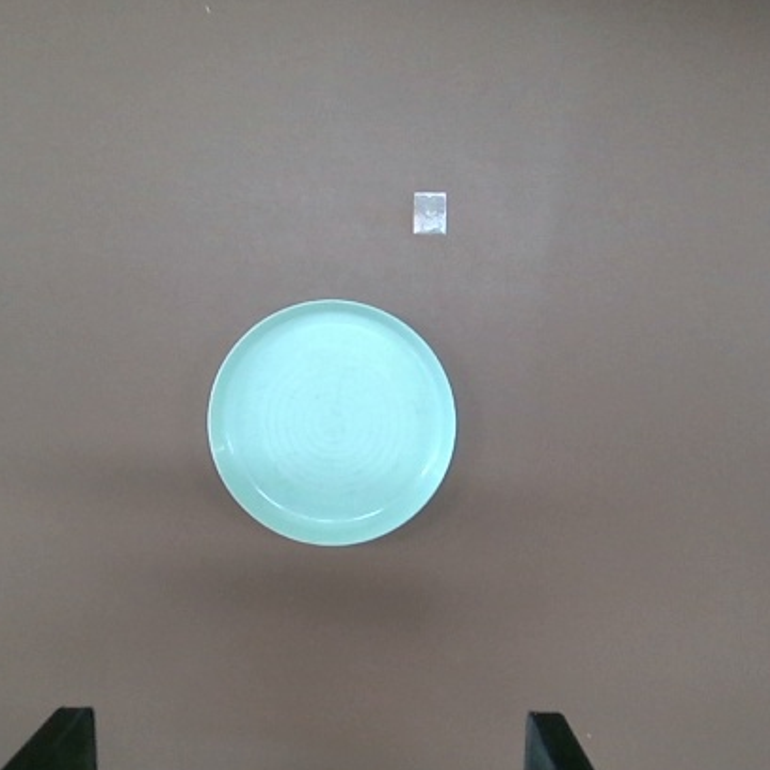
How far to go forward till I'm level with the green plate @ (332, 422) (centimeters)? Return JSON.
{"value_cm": 40}
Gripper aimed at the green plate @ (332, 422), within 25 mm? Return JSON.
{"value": false}
